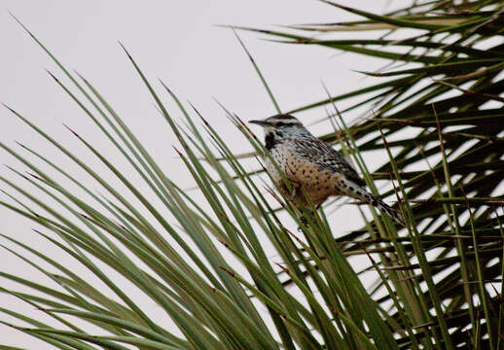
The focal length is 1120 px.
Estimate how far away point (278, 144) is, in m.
1.106
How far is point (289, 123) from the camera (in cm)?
114.3
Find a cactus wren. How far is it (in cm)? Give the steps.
Location: (311, 165)
Opposite edges: (251, 122), (403, 224)
Span in pixels = sqrt((403 - 251)^2 + (224 - 122)^2) = 183 px
True span: about 17.5 cm
Depth = focal length * true span / span in pixels = 1120 * 17.5 / 183 = 107.1 cm
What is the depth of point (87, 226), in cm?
69.1
